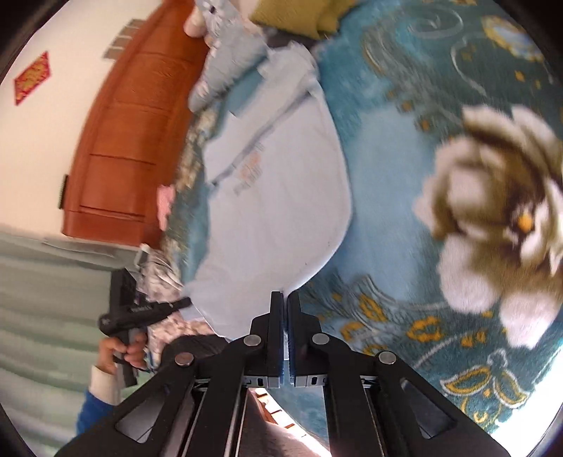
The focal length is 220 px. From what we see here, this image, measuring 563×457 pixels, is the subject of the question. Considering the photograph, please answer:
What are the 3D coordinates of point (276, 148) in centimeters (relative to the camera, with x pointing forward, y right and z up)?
(27.3, -0.6, 12.7)

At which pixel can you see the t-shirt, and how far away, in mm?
[277, 196], 258 mm

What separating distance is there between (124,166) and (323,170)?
3.357 feet

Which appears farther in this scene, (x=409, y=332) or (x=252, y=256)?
(x=252, y=256)

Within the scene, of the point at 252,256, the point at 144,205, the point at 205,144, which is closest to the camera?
the point at 252,256

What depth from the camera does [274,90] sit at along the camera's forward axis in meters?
0.289

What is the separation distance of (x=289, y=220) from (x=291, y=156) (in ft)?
0.263

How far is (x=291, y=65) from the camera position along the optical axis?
0.241 m

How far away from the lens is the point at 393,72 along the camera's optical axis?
14.2 cm

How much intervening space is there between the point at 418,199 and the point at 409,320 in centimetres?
8.5

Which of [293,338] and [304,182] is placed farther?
[304,182]

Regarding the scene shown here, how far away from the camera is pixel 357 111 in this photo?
7.00 inches

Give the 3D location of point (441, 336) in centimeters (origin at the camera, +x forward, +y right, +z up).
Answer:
(10.2, 10.5, -6.2)

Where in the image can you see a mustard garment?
[299, 17]

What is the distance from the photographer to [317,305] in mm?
194

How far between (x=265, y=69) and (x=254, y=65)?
7.47 inches

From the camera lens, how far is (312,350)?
0.246 ft

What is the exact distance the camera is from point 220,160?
412mm

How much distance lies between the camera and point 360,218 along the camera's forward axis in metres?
0.169
